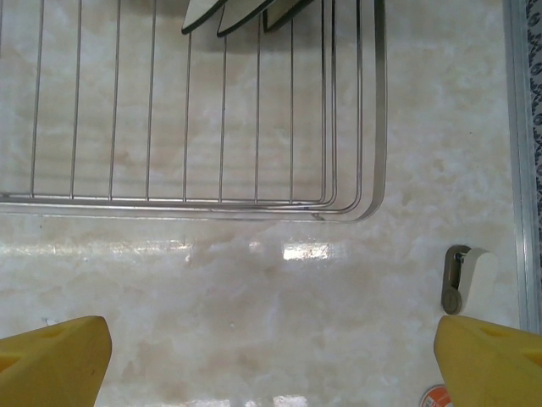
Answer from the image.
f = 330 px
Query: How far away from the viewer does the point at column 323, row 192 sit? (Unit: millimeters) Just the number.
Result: 314
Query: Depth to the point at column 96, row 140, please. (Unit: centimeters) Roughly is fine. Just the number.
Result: 29
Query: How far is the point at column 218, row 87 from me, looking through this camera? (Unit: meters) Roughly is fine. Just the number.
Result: 0.31
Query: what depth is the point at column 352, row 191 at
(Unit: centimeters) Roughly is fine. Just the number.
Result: 32
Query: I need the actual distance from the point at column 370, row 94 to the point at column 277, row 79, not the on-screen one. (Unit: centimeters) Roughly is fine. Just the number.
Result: 9
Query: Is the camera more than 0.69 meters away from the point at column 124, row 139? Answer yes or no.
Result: No.
